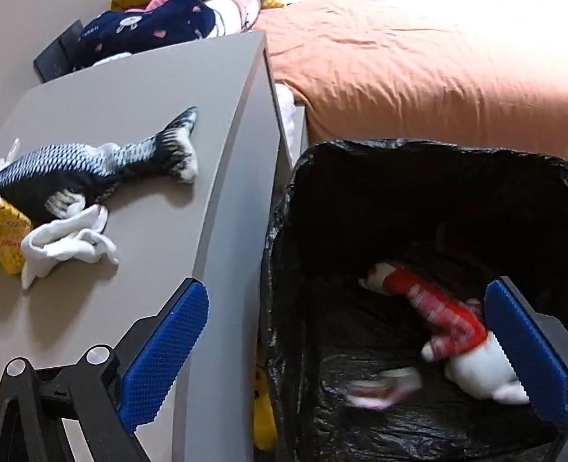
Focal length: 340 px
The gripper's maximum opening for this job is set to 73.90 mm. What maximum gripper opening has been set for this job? 73.90 mm
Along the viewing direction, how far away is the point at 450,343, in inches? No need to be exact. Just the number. 14
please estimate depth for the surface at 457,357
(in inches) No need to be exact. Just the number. 14
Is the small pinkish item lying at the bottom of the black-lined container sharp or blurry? Blurry
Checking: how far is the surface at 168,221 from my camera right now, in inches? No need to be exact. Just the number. 10
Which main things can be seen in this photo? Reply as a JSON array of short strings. ["fish-shaped plush toy", "white cloth item", "grey tabletop", "black-lined bin", "red and white soft toy", "small pinkish item", "orange bedding", "dark blue patterned fabric", "blue-padded gripper fingers"]
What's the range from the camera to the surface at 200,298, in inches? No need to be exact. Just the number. 5
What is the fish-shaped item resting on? The grey tabletop
